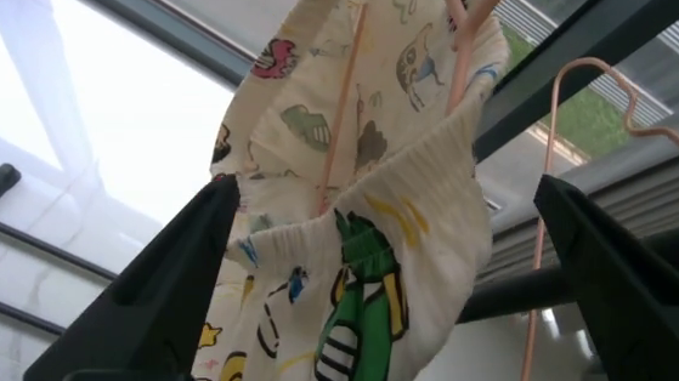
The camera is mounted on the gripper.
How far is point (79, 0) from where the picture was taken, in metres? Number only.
0.985
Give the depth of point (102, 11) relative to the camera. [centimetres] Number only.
99.6
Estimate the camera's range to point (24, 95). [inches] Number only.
35.2
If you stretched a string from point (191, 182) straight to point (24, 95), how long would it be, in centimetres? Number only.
40.1
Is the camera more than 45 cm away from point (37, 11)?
Yes
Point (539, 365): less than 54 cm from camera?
No
